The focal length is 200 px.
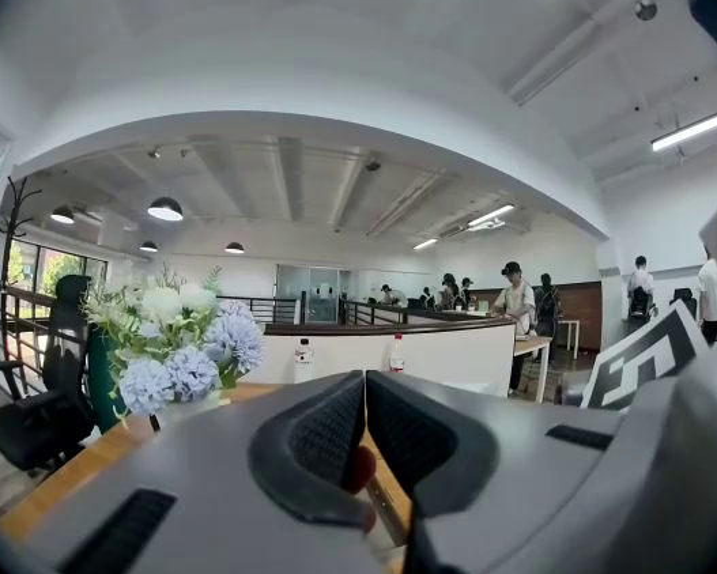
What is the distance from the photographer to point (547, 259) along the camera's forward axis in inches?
133.53

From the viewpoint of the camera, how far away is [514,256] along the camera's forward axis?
401.4 cm

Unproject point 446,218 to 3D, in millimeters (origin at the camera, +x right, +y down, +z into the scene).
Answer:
(2065, -1588, 4396)

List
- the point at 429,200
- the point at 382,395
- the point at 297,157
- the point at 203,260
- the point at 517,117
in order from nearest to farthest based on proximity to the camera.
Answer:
the point at 382,395, the point at 517,117, the point at 297,157, the point at 429,200, the point at 203,260

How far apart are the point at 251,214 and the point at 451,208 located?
4.560 m

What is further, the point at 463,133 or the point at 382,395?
the point at 463,133

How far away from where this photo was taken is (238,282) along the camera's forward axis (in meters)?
4.699

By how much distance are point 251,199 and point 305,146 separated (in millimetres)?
2280

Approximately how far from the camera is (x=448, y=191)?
11.512ft

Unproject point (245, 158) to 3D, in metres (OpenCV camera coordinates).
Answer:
(-1.901, -2.126, 2.807)

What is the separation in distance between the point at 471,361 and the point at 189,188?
5.371 metres

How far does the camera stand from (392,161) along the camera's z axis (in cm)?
287.7

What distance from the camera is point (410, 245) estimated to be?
535.3cm

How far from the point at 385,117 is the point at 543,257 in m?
4.537

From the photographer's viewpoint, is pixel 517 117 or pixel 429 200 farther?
pixel 429 200

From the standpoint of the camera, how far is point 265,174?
3.337 m

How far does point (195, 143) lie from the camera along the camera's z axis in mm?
2023

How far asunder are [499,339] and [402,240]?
457.2 centimetres

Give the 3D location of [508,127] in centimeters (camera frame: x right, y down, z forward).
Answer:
(147.3, -154.6, 139.7)

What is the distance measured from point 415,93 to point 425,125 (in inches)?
14.29

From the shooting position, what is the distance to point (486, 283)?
14.684 ft

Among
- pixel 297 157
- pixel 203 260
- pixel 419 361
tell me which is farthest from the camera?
pixel 203 260

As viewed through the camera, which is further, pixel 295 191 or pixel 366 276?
pixel 366 276
